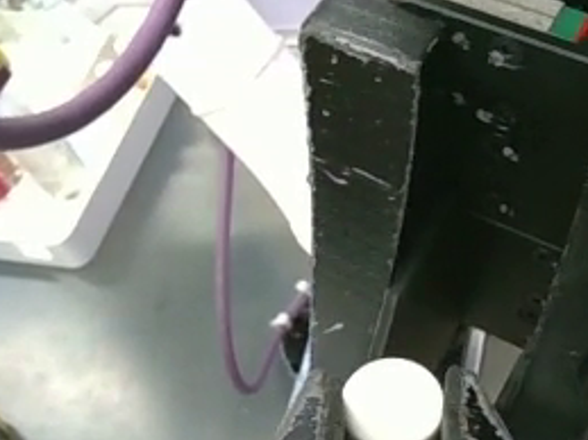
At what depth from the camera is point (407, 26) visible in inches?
5.23

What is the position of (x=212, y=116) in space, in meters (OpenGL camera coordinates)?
(-0.041, 0.053, -0.476)

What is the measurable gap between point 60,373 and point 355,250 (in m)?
0.602

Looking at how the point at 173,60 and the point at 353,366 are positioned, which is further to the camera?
the point at 173,60

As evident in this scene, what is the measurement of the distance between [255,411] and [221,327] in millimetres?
81

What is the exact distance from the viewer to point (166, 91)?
0.845m

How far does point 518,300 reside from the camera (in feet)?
0.586

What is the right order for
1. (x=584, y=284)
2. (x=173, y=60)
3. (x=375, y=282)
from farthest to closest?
1. (x=173, y=60)
2. (x=375, y=282)
3. (x=584, y=284)

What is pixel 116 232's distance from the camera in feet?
2.571

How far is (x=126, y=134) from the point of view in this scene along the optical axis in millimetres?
801

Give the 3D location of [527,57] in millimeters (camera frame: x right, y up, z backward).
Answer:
(34, 24, -128)

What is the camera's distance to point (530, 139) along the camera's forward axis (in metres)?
0.142

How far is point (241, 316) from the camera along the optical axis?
683mm

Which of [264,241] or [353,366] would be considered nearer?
[353,366]

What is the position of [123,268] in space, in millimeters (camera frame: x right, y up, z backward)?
(-137, -41, -755)

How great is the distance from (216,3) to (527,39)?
339 mm

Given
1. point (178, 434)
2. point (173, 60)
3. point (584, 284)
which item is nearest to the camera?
point (584, 284)

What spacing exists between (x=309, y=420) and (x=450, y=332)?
0.271 feet

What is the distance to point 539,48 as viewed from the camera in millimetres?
126

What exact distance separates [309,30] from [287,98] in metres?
0.332

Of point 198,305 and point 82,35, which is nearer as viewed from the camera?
point 198,305

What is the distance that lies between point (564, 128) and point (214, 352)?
55.7cm

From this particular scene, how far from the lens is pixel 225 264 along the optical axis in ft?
2.340
